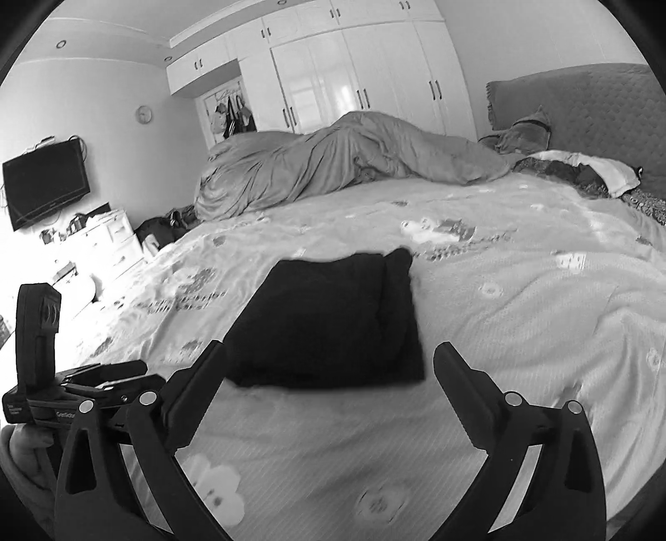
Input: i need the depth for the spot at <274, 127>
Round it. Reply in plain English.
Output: Looks like 240 centimetres.
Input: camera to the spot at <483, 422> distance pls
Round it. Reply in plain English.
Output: Around 6 centimetres.
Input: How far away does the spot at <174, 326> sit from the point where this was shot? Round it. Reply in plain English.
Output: Approximately 40 centimetres.
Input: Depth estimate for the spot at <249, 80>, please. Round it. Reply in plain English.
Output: Roughly 212 centimetres.
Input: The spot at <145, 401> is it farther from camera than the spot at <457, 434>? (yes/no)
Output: No.
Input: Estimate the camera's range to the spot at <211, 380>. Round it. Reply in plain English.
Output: 9 centimetres from the camera.
